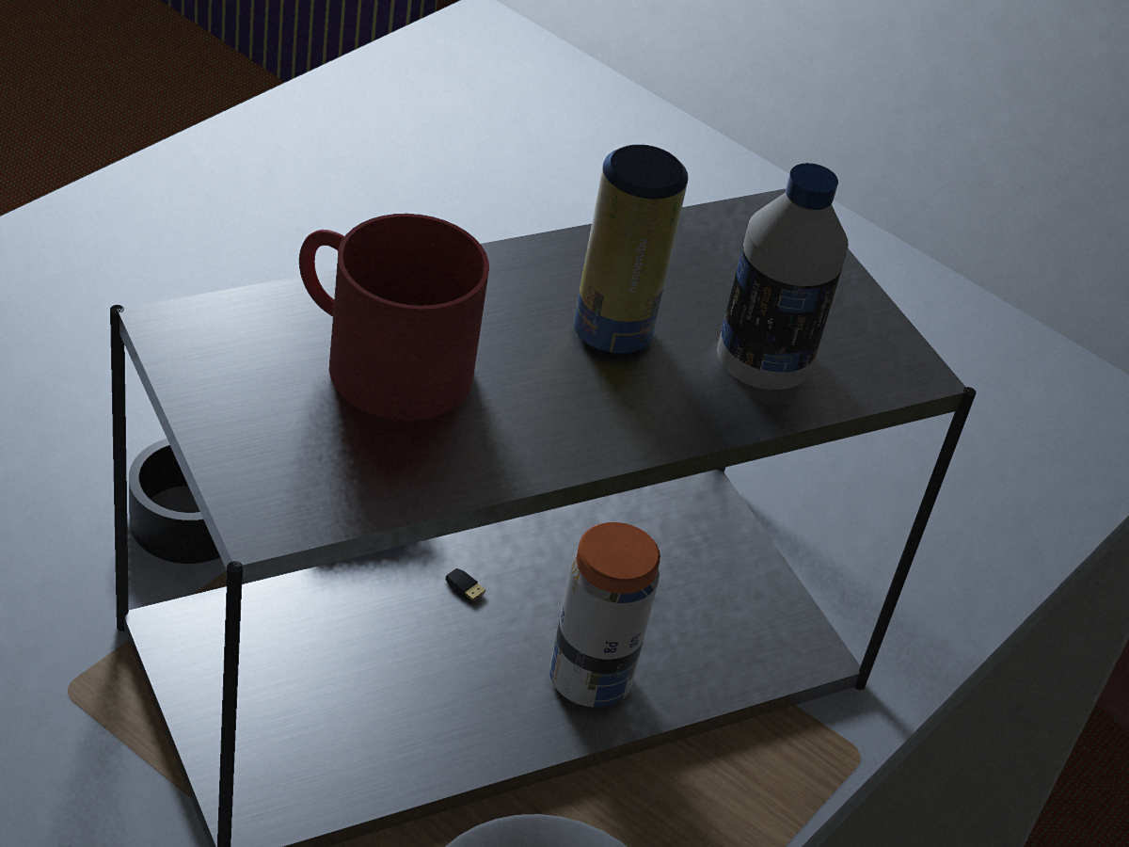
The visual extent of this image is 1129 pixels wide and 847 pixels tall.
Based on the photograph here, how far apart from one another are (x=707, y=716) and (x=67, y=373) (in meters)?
0.61

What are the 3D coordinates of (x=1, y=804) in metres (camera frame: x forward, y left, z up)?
(1.333, 0.378, -0.255)

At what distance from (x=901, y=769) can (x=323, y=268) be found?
37.93 inches

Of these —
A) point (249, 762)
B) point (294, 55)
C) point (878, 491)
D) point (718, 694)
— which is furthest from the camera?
point (294, 55)

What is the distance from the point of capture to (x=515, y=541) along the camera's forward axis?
155.3cm

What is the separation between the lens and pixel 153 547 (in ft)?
4.94

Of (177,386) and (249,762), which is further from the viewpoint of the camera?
(249,762)

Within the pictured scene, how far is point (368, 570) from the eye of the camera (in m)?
1.51

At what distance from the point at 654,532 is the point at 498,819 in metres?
0.32

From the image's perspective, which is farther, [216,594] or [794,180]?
[216,594]

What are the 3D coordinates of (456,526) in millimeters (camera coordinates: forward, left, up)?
(1170, 63, -61)

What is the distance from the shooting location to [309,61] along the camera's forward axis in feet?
11.71

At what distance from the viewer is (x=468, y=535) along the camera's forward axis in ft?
5.09

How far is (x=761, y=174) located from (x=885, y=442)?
15.27 inches

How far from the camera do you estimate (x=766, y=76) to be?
1.96m

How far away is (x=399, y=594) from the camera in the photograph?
149.6 cm

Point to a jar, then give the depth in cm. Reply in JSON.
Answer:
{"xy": [605, 614], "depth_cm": 136.7}

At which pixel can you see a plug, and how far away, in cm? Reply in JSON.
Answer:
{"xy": [465, 584], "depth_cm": 150.3}

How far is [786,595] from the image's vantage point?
5.090 ft
